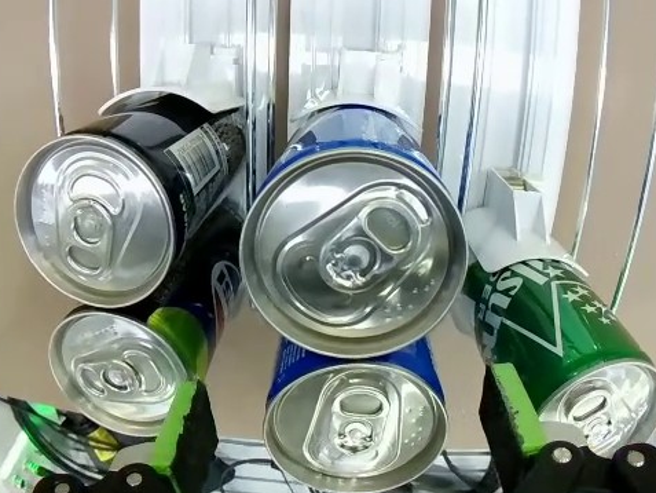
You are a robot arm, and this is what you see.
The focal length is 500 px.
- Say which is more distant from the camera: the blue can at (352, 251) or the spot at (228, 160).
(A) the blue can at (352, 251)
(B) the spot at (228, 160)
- (B) the spot at (228, 160)
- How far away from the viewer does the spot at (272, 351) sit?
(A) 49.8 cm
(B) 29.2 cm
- (B) 29.2 cm
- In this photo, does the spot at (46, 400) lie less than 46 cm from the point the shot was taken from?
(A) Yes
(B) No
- (A) Yes
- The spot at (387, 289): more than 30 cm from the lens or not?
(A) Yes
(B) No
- (B) No
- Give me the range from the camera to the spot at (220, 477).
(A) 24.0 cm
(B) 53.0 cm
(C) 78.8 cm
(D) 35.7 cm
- (B) 53.0 cm
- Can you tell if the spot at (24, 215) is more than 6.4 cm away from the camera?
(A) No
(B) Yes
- (B) Yes
